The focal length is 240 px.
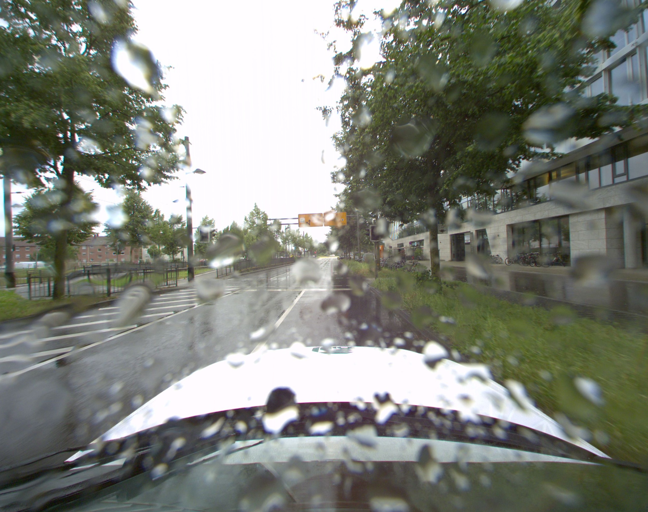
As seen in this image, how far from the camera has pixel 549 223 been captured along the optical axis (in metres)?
19.1

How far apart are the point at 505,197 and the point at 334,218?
60.3 ft

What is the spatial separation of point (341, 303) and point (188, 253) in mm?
21314

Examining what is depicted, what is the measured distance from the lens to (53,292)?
8878 mm

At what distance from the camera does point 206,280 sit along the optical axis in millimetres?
15750

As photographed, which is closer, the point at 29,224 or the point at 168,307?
the point at 168,307

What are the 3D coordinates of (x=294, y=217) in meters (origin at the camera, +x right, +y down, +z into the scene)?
(-4.54, -4.78, 32.04)

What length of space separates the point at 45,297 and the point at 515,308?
15.3 metres

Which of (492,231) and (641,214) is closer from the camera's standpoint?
(641,214)

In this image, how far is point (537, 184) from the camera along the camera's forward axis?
64.0ft

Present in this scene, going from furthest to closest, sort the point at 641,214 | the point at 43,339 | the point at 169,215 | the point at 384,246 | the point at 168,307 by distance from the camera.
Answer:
the point at 384,246, the point at 169,215, the point at 641,214, the point at 168,307, the point at 43,339

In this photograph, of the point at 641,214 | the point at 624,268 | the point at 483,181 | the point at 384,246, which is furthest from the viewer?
the point at 384,246

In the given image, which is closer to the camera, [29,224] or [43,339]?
[43,339]

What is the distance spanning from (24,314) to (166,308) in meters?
2.98

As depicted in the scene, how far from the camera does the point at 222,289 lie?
1125cm

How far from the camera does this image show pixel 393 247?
5828 cm

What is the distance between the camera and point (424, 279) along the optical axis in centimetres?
741

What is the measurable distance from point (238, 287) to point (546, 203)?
22.4 metres

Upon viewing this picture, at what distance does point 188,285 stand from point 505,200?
88.5 ft

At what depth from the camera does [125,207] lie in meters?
37.0

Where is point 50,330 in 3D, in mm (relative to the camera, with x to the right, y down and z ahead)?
(-6002, 1614, 5227)

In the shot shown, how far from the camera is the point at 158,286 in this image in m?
11.2

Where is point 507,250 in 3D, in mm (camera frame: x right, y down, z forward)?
(16652, -356, 22616)
